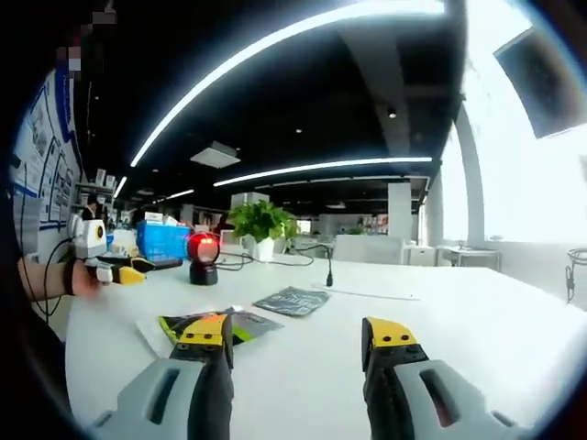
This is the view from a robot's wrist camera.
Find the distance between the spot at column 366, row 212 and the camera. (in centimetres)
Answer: 523.8 cm or so.
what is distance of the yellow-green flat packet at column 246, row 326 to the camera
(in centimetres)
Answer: Its depth is about 23.7 cm.
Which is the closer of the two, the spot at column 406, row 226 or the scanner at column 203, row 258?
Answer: I'd say the scanner at column 203, row 258.
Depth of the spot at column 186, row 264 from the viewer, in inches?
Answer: Roughly 25.5 in.
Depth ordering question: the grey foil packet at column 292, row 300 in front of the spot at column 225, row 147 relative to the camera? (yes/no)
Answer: yes
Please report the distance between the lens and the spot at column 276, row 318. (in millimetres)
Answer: I'd estimate 303 mm.
